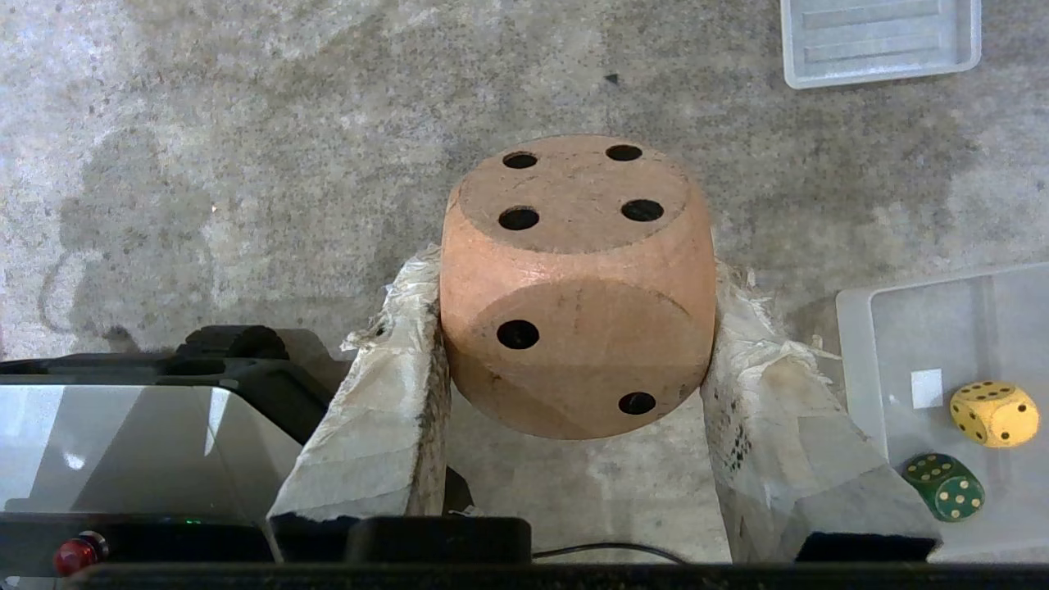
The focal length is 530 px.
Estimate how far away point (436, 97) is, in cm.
56.2
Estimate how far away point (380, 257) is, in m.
0.587
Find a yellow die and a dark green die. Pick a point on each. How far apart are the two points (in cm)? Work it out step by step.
Yellow die: pixel (993, 414), depth ≈ 51.4 cm
Dark green die: pixel (943, 488), depth ≈ 52.7 cm
Difference in the image plane ≈ 8.7 cm
Depth difference = 52.7 - 51.4 = 1.3 cm
Total distance = sqrt(difference in the image plane^2 + depth difference^2) = sqrt(8.7^2 + 1.3^2) = 8.8 cm
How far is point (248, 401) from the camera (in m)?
0.351
